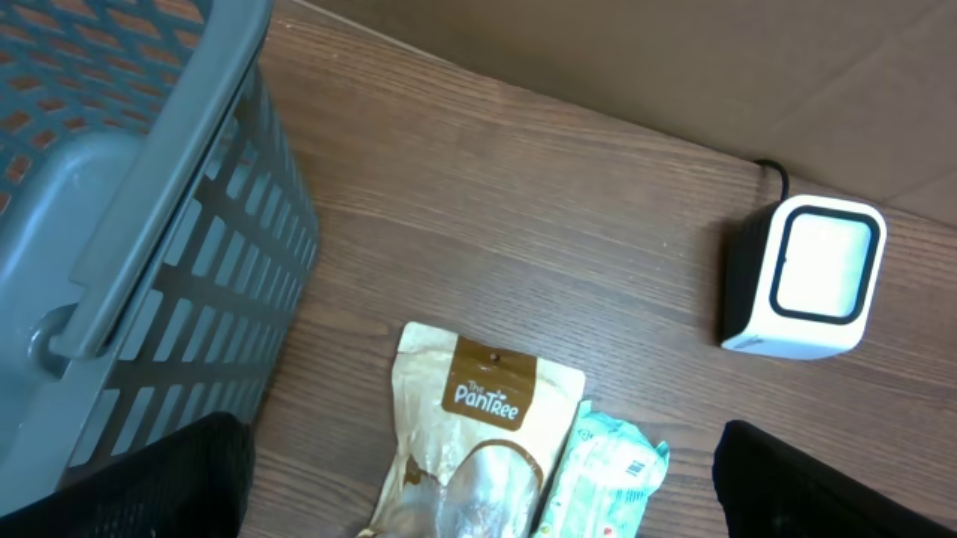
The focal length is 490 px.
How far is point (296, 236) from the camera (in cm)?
33.3
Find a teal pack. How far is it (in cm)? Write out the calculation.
Pixel: (613, 468)
Edges: (559, 468), (647, 500)
Apparent span = √((647 − 559)² + (500 − 468)²) = 94 px
True span ≈ 7.5 cm
Distance from the camera = focal length × true span ÷ apparent span = 490 × 7.5 ÷ 94 = 39.1 cm
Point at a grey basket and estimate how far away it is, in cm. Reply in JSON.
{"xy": [160, 232], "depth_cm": 15.0}
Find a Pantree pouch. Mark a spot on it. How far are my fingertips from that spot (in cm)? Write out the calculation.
Where the fingertips would meet: at (475, 442), depth ≈ 9.5 cm
Pantree pouch: at (486, 398), depth ≈ 36.8 cm
Forward = object depth − fingertip depth = 36.8 − 9.5 = 27.3 cm
Right of the fingertips ≈ 0.6 cm
Down from the fingertips ≈ 6.3 cm
Distance = √(forward² + right² + down²) = √(27.3² + 0.6² + 6.3²) = 28.0 cm
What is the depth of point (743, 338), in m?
0.382
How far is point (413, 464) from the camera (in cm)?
35.7
